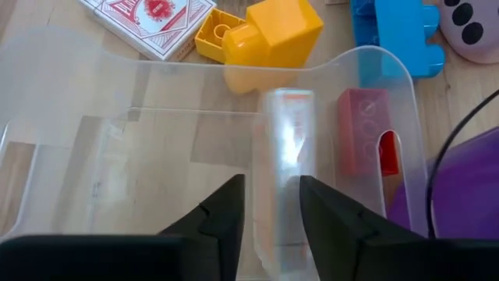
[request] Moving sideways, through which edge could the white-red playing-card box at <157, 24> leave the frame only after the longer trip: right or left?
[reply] right
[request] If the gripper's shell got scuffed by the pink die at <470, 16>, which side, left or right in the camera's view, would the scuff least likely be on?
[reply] left
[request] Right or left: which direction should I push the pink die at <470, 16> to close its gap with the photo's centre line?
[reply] left
